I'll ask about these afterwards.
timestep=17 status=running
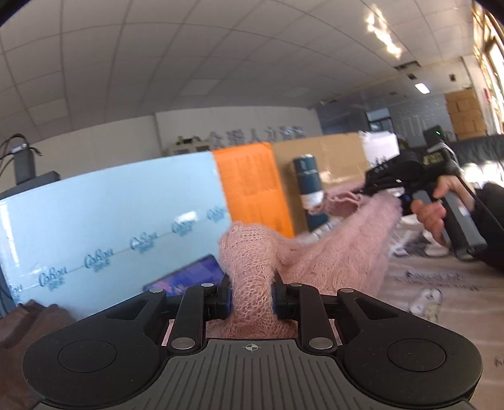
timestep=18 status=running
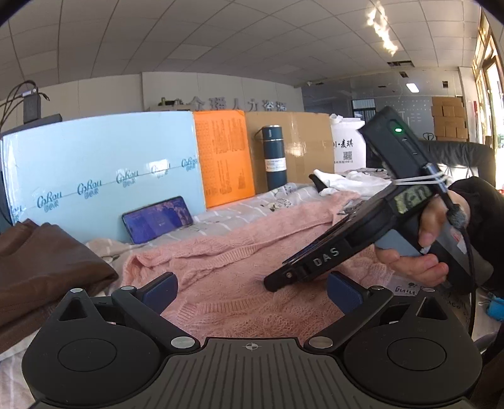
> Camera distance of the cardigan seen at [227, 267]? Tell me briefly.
Roughly 0.29 meters from the viewpoint.
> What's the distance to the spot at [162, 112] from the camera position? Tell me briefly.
Close to 0.47 meters.
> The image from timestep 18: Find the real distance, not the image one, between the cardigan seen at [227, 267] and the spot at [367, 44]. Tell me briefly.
About 4.31 meters.
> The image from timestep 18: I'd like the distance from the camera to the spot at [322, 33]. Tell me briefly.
Roughly 2.62 meters.
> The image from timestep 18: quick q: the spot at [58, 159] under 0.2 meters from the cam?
No.
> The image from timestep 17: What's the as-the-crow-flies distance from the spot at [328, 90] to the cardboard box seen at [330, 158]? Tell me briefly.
Around 4.93 meters.
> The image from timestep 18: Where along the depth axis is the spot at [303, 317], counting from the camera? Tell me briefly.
That's 0.16 meters.
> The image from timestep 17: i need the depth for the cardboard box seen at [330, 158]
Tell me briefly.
I'd estimate 0.73 meters.
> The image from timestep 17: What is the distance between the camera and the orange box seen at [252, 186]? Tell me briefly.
Around 0.61 meters.
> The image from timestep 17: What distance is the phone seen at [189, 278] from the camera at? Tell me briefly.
Somewhere near 0.41 meters.
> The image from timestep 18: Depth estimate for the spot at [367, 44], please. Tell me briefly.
The spot at [367, 44] sits about 2.78 meters away.
